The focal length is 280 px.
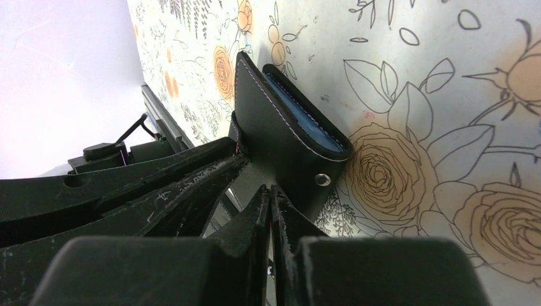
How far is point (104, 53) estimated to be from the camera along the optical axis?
619mm

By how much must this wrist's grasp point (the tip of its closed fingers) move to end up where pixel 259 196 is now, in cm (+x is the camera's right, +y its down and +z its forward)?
(-0.5, 0.0, -2.8)

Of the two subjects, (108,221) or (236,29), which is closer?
(108,221)

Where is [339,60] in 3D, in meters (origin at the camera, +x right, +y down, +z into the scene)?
(0.025, -0.036, 0.104)

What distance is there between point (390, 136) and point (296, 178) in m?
0.045

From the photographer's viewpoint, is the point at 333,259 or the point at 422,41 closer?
the point at 333,259

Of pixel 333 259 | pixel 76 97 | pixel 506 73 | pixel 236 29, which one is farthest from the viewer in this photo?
pixel 76 97

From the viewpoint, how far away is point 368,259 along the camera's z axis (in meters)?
0.032

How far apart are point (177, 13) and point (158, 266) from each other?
0.291m

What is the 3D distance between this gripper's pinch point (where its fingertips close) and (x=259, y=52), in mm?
76

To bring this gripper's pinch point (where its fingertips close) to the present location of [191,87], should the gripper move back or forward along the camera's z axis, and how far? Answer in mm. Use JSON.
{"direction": "forward", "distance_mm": 138}

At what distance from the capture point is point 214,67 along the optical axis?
8.54 inches

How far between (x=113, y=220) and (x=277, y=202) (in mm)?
68

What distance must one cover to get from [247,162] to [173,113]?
29.2cm

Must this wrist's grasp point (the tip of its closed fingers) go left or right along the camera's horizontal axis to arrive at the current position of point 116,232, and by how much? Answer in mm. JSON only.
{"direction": "left", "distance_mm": 62}

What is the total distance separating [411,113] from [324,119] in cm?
3.9

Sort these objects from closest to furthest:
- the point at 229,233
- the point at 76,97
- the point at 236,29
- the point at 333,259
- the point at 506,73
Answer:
1. the point at 333,259
2. the point at 506,73
3. the point at 229,233
4. the point at 236,29
5. the point at 76,97

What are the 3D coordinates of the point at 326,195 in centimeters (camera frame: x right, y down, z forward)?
(2.3, 1.7, 12.0)

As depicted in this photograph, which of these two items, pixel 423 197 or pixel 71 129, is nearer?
pixel 423 197

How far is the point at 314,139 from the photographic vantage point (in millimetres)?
111

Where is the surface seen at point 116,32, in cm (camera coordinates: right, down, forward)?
(-35.3, -27.8, 61.6)

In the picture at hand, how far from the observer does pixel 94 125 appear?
2.199 feet

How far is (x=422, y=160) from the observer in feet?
0.280

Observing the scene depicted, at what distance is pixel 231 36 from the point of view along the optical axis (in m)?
0.177

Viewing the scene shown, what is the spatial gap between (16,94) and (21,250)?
67.3 centimetres

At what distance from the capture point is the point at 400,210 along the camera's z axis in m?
0.097

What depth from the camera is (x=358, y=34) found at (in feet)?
0.307
